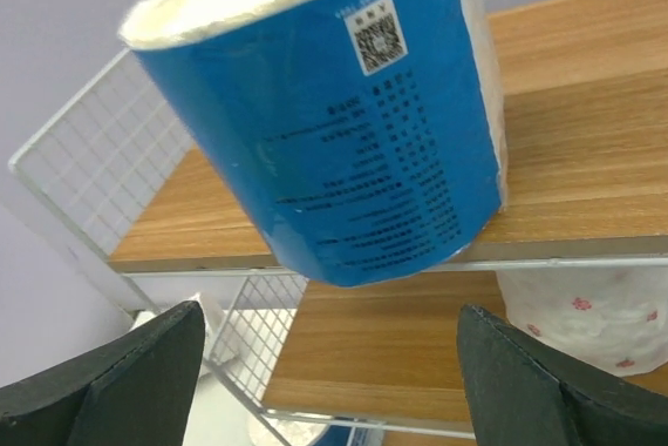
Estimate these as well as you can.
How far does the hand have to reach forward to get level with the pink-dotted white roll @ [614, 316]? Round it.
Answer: The remaining forward travel before the fingers are even with the pink-dotted white roll @ [614, 316] is 5 centimetres.
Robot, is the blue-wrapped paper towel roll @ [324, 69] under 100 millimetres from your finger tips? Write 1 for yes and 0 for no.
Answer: 1
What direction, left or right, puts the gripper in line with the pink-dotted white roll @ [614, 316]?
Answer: In this image, the pink-dotted white roll @ [614, 316] sits on the gripper's right.
